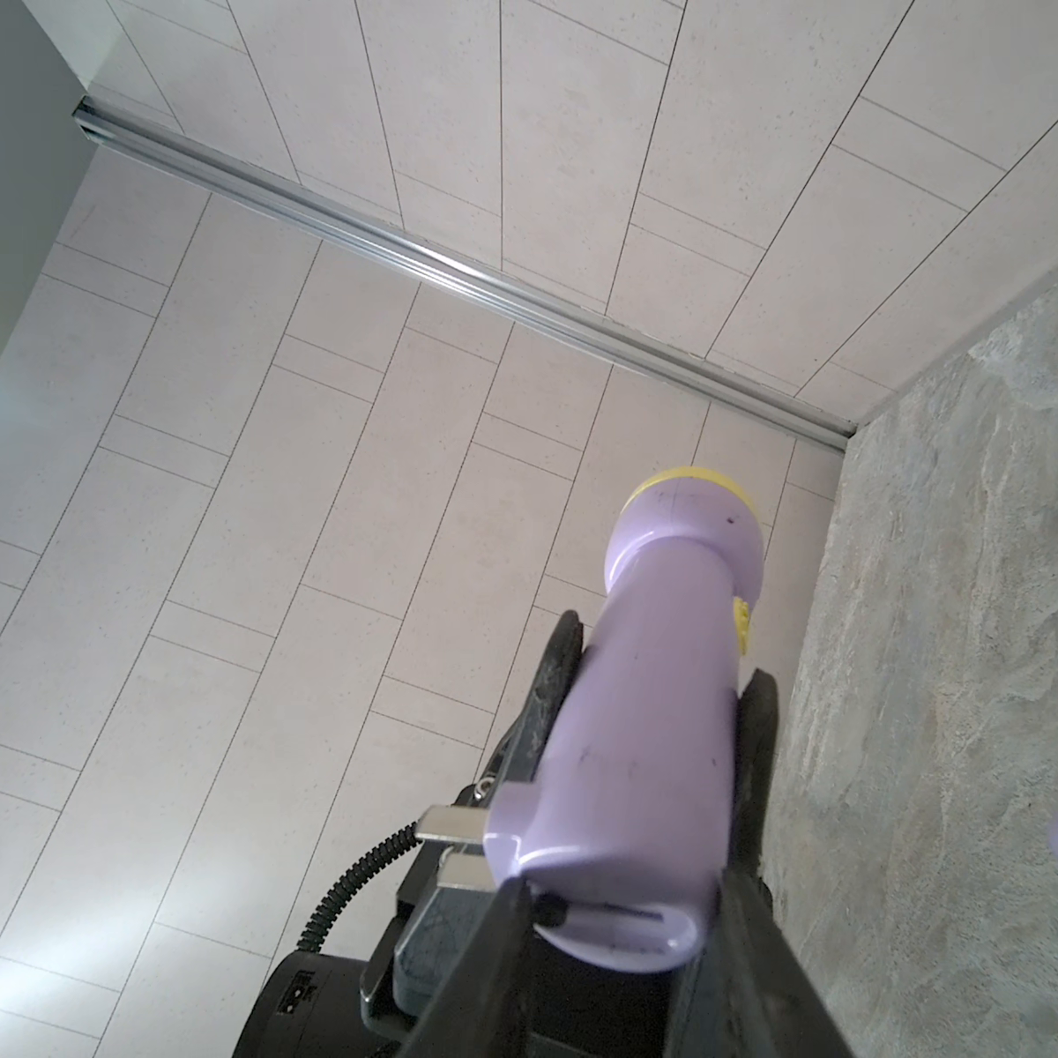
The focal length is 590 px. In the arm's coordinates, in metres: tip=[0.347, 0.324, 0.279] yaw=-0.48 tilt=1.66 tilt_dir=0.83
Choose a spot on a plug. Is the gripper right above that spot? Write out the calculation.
Plug: at (510, 826)
Going straight down, the gripper lands at: (646, 909)
Offset right in the picture ~ -0.002 m
Offset up in the picture ~ 0.011 m
Picture right, in the arm's axes = (cos(yaw), sin(yaw)) = (cos(-0.48), sin(-0.48)) = (0.887, -0.462)
Picture up, in the arm's axes = (-sin(yaw), cos(yaw)) = (0.462, 0.887)
Move = offset right * picture right + offset up * picture up = -0.002 * (0.887, -0.462) + 0.011 * (0.462, 0.887) = (0.003, 0.011) m
Goal = tip + move = (0.347, 0.324) + (0.003, 0.011) = (0.350, 0.335) m
Length of the move = sqrt(0.003**2 + 0.011**2) = 0.011 m
Lined up (within 0.02 m)? 0.011 < 0.02, so yes
